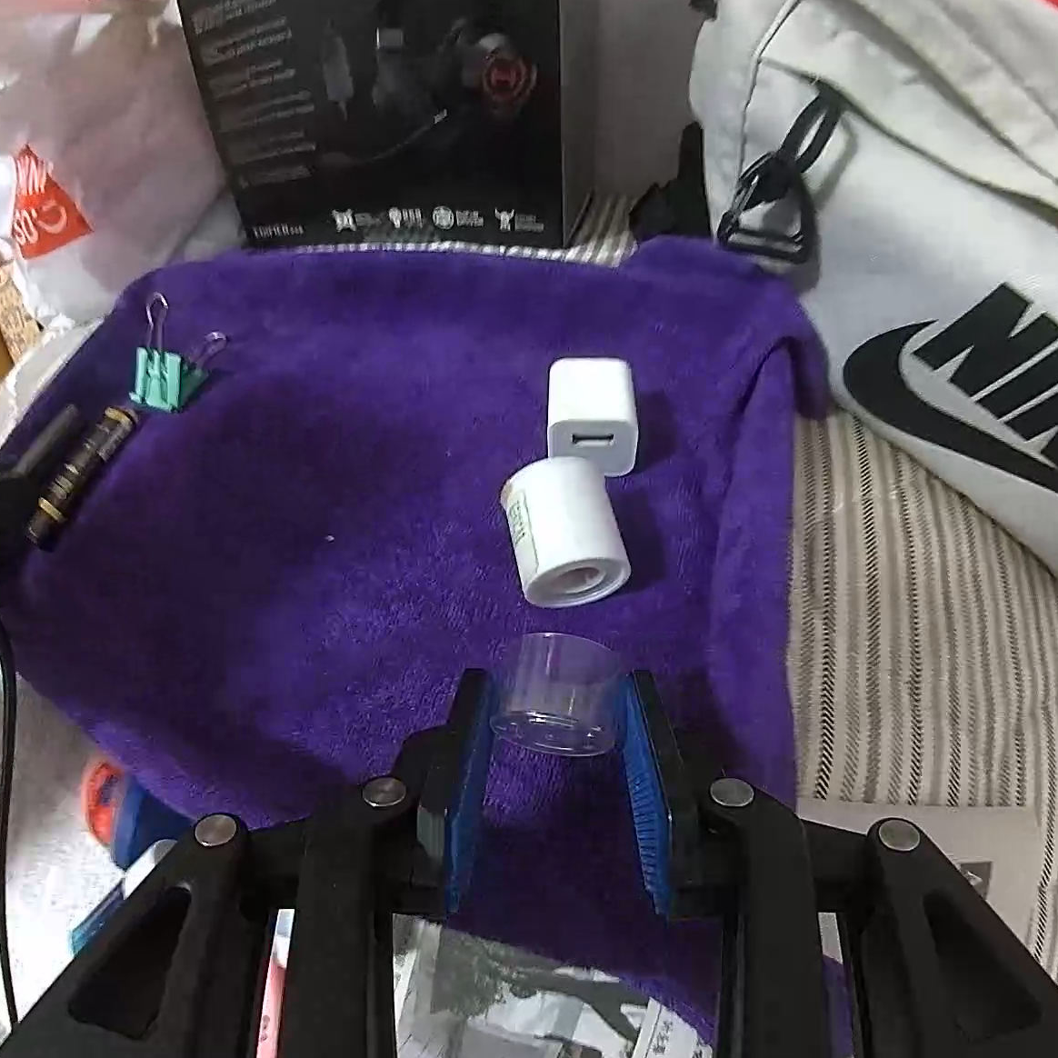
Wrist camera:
Which way should the purple towel @ (275,587) be pushed to move it toward the nearest side edge of the photo, left or right?
Answer: Left.
Suppose the picture is rotated 270 degrees clockwise. Is the purple towel @ (275,587) then in the bottom or top half?
Answer: Bottom.
